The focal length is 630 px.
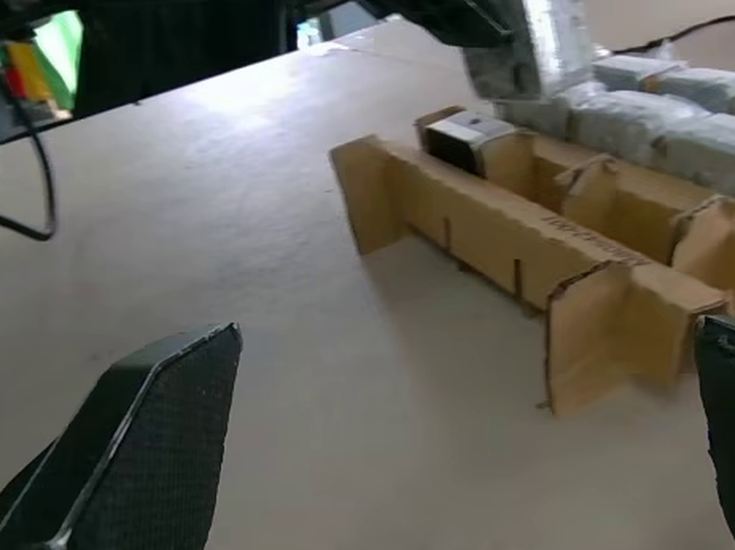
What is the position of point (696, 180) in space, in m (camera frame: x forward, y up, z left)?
(0.215, 0.033, -0.115)

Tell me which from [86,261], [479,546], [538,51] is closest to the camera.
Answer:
[479,546]

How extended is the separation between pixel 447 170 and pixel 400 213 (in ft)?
0.119

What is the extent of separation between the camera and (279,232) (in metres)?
0.321

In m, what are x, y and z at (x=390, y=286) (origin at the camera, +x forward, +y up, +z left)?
(0.260, -0.005, -0.010)

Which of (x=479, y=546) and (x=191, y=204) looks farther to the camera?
(x=191, y=204)

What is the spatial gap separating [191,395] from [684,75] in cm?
26.3

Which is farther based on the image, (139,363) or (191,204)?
(191,204)

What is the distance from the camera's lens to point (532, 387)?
0.633 feet

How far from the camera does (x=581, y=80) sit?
20.6 centimetres

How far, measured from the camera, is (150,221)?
36.5cm

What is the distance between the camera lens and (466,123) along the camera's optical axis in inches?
10.56

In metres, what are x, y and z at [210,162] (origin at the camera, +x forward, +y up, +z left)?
(0.434, 0.075, 0.105)

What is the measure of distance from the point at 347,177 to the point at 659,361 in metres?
0.146

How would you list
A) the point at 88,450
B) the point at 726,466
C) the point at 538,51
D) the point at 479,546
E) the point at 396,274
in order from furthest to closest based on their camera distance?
1. the point at 396,274
2. the point at 538,51
3. the point at 479,546
4. the point at 726,466
5. the point at 88,450

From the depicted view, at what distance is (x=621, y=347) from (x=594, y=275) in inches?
1.17

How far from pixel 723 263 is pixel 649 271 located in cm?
3.5

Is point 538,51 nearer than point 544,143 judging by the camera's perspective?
Yes

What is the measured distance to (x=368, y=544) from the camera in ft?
0.521

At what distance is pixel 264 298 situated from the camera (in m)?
0.273

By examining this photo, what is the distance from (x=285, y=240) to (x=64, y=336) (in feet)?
0.349

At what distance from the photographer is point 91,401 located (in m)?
0.071

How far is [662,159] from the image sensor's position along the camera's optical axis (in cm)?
22.6
